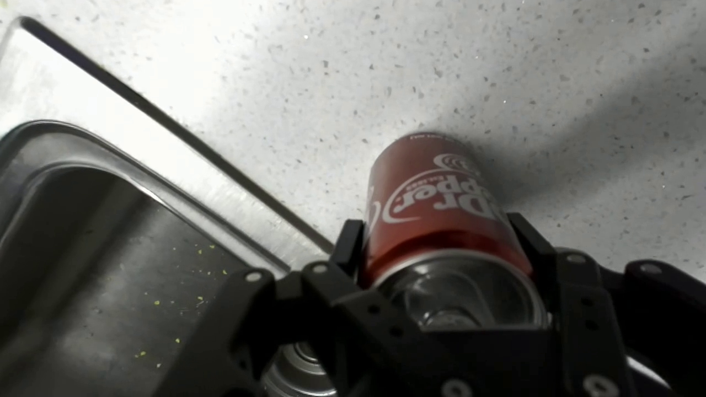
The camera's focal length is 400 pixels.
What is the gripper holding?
It appears to be holding a red Dr Pepper can.
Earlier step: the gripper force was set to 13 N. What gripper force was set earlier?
The gripper force was set to 13 N.
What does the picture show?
A black gripper is around a Dr Pepper can over a speckled light countertop beside a metal sink.
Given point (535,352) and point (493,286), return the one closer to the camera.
point (535,352)
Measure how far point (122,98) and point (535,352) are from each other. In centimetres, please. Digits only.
21.1
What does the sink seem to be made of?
It seems to be made of stainless steel.
